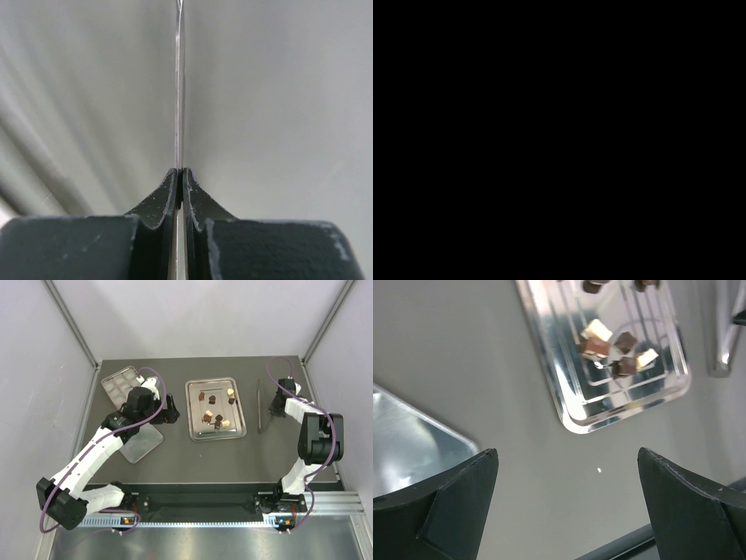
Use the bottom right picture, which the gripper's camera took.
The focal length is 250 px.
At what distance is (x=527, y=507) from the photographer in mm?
347

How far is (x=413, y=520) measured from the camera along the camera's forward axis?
0.071 metres

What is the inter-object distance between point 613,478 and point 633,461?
0.045 metres

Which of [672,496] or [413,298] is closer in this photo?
[672,496]

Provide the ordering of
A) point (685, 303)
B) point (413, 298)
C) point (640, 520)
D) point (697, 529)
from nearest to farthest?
point (697, 529) < point (413, 298) < point (640, 520) < point (685, 303)

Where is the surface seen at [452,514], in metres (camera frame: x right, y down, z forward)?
(-0.040, 0.036, 0.094)

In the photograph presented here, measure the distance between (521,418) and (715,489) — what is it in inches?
11.16

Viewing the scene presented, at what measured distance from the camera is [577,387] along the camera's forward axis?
1.222 ft

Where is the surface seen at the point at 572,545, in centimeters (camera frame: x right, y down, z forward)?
(2.0, 18.9, 36.9)

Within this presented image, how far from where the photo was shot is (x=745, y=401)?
1.627 ft

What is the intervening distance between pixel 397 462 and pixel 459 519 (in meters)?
0.246

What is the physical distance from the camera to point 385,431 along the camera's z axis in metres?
0.290

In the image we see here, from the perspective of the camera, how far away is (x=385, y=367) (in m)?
0.292

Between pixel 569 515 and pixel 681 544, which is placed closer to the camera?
pixel 681 544

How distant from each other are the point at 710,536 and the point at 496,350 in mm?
319

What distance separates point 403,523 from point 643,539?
43.0 centimetres

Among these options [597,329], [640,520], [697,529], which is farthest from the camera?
[640,520]

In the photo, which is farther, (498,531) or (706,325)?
(706,325)

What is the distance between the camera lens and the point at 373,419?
28.6 cm

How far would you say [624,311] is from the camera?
40.2cm

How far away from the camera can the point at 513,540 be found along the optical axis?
1.114ft

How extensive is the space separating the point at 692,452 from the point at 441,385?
0.429 m

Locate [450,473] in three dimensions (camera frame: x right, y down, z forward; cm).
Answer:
(-4.5, 2.2, 10.4)
